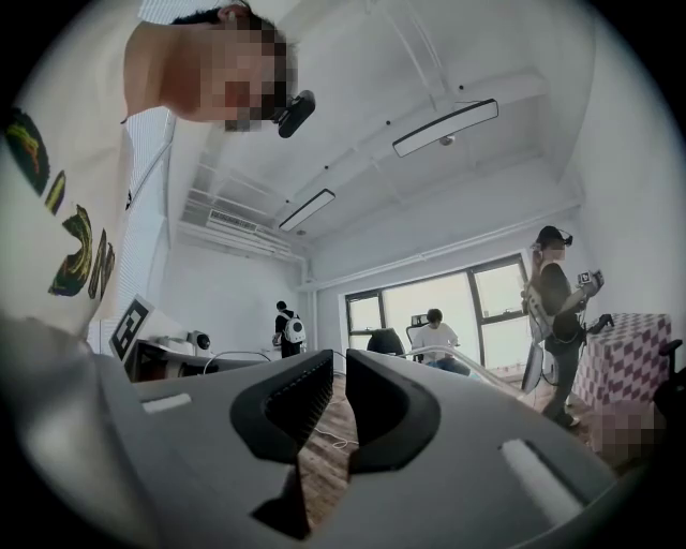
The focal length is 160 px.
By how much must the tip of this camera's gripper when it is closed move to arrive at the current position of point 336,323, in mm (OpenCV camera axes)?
(-186, 1017, 3334)

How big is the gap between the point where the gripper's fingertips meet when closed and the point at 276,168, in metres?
2.723

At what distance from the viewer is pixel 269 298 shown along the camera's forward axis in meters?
3.248

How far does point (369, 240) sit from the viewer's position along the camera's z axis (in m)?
3.025

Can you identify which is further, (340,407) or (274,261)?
(274,261)

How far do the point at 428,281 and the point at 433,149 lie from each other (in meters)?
2.068

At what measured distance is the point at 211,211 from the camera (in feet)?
7.272

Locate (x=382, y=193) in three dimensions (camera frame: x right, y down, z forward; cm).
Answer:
(64.3, -139.4, 260.3)

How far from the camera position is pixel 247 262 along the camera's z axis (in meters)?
3.034

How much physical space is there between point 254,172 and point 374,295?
298.2 cm

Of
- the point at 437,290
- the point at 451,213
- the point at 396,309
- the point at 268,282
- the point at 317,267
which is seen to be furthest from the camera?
the point at 317,267

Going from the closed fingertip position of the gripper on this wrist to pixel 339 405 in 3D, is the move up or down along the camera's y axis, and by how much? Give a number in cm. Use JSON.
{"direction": "down", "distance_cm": 190.3}

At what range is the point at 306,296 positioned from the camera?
393.7 cm

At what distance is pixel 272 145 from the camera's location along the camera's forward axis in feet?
5.554

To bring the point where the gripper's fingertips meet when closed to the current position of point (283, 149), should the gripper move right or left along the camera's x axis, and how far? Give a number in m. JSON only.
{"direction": "left", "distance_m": 0.812}

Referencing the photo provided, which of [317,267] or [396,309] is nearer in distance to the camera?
[396,309]

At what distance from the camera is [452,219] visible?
6.999 ft

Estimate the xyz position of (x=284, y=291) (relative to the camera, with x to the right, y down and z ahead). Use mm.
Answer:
(-1369, 386, 3546)

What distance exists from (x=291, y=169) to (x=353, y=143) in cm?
98.3

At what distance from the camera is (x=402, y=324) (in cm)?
276.7

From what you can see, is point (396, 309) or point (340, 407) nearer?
point (340, 407)

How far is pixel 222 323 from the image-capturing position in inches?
97.09

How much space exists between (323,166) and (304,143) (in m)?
0.449

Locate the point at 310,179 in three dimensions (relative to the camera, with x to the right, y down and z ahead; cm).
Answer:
(-54.6, -149.5, 232.7)

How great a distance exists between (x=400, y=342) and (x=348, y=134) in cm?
291.6

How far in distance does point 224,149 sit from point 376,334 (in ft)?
11.413

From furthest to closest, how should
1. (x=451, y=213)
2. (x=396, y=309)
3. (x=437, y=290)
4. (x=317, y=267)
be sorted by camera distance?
(x=317, y=267), (x=396, y=309), (x=437, y=290), (x=451, y=213)
